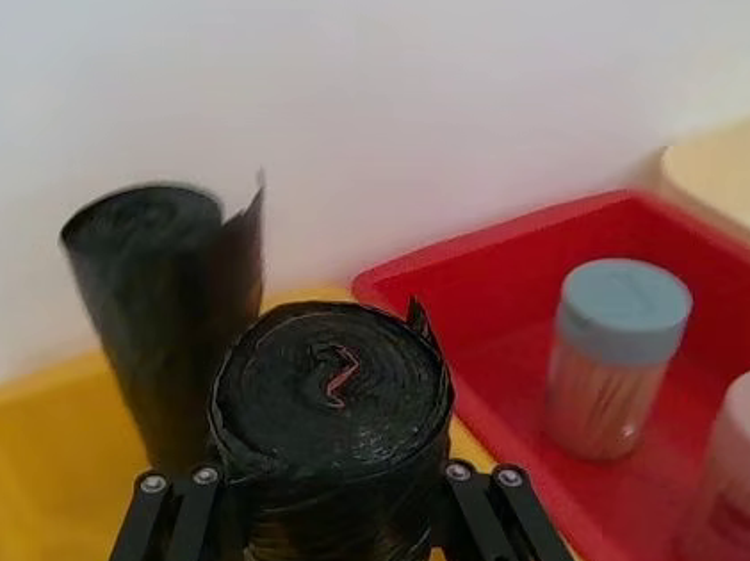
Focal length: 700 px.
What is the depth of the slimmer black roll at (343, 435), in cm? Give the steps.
Physical size ≈ 4.7 cm
Endpoints: (212, 435), (448, 435)
Apparent size = 448 - 212 = 236 px
Depth = focal length × physical size / apparent size = 700 × 4.7 / 236 = 13.9 cm
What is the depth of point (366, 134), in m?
0.327
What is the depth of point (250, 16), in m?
0.275
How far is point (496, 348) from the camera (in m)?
0.398
